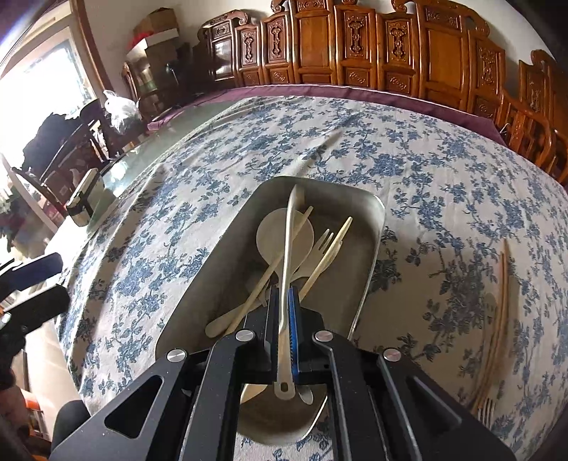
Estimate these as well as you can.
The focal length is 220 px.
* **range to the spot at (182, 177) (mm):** 361
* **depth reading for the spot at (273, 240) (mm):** 205
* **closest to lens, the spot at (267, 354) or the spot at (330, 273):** spot at (267, 354)
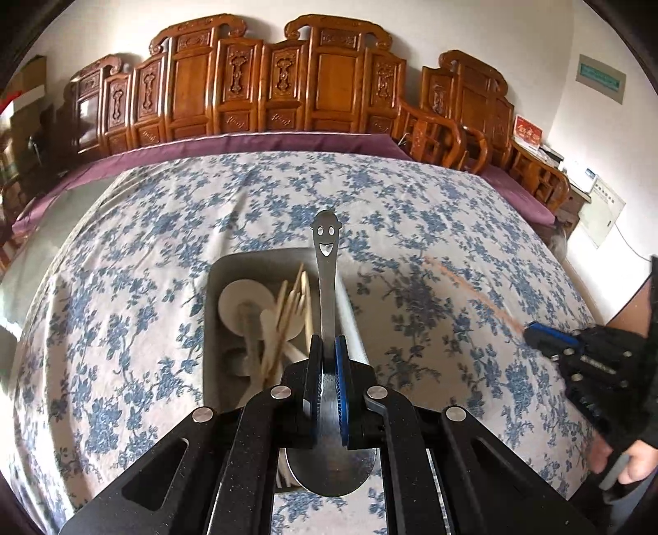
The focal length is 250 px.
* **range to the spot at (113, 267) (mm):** 268
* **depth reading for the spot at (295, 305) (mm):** 235
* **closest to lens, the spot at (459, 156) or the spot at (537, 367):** spot at (537, 367)
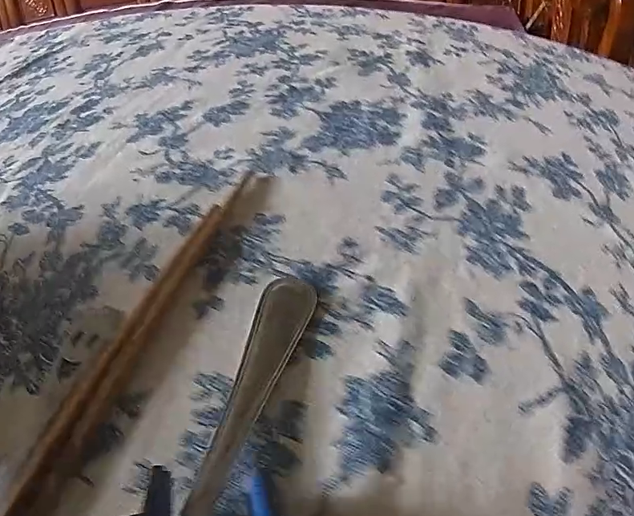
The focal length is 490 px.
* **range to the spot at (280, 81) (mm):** 319
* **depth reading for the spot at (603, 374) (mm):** 152
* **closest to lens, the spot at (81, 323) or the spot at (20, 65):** spot at (81, 323)
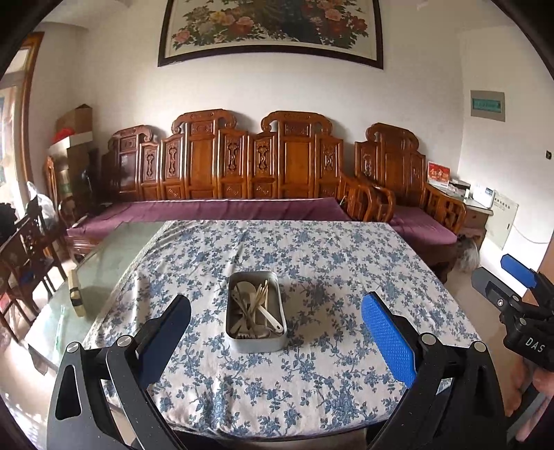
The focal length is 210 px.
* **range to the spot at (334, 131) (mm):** 1442
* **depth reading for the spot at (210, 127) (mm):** 1375
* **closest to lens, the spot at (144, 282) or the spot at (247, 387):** spot at (247, 387)
